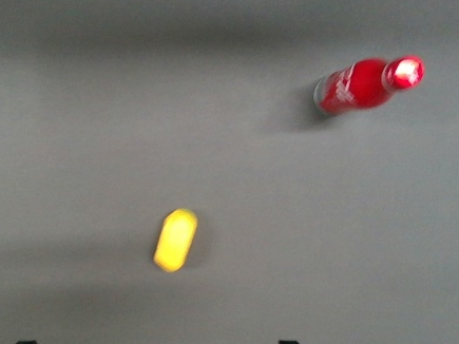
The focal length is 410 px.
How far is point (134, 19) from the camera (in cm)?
50.3
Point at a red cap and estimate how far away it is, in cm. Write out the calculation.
Pixel: (402, 74)
Endpoints: (404, 57), (404, 89)
Size in the image = 89 − 57 = 32 px
Real size ≈ 2.6 cm
Depth = focal length × real size ÷ size in the image = 410 × 2.6 ÷ 32 = 33.3 cm
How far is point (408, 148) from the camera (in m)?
0.534
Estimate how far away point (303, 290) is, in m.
0.566
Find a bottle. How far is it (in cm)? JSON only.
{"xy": [362, 87], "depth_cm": 38.7}
